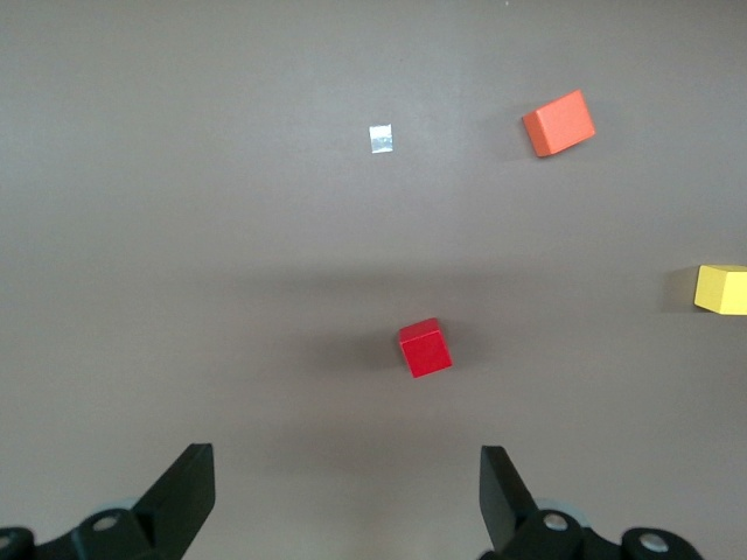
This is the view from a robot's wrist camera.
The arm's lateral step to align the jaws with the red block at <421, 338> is 6 cm right.
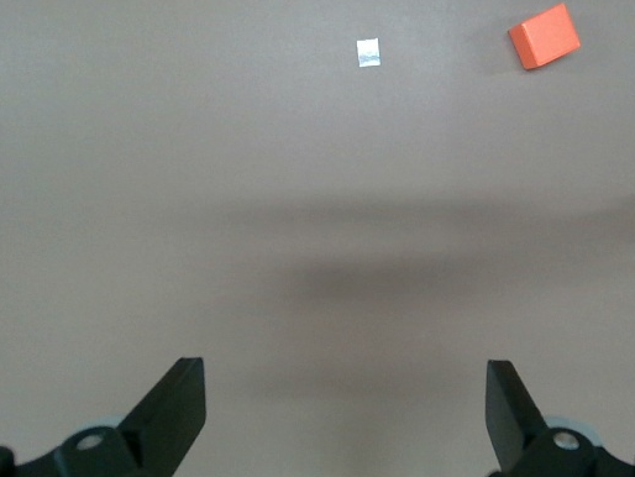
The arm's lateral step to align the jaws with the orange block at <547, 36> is 19 cm right.
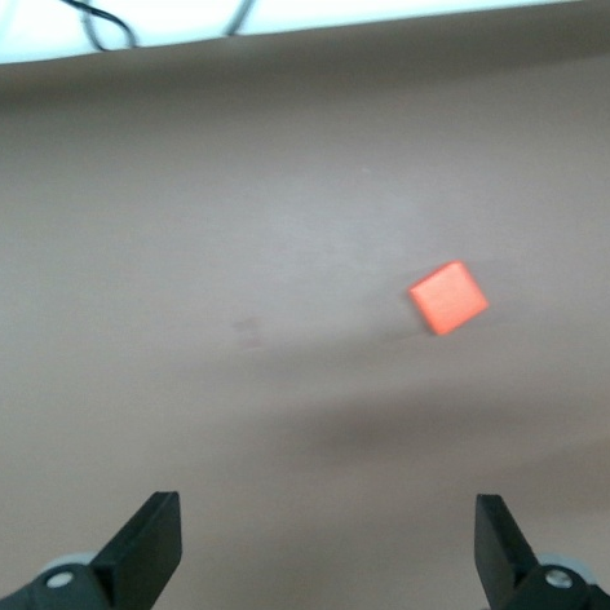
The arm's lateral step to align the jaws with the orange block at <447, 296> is 9 cm right.
